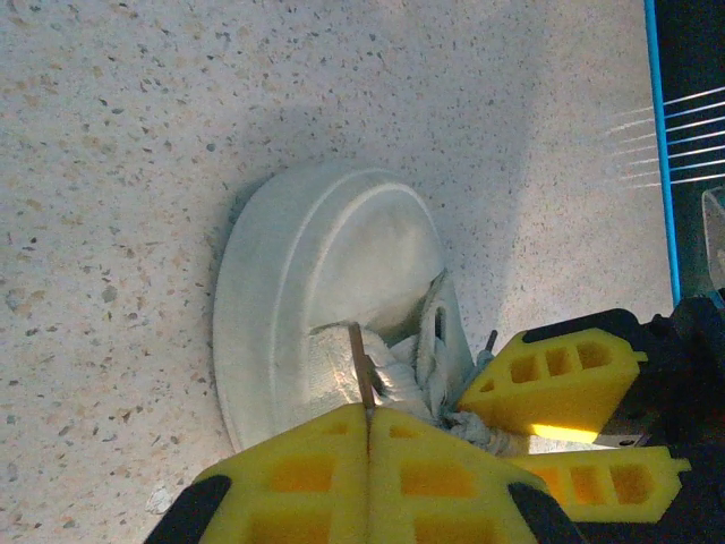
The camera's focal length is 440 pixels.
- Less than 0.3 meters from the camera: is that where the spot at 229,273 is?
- Yep
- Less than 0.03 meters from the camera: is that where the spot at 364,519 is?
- Nope
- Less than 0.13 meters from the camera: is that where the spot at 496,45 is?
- Nope
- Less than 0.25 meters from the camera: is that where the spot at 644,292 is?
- Nope
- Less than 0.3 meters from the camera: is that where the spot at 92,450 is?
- Yep
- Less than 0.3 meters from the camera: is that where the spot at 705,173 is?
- Nope
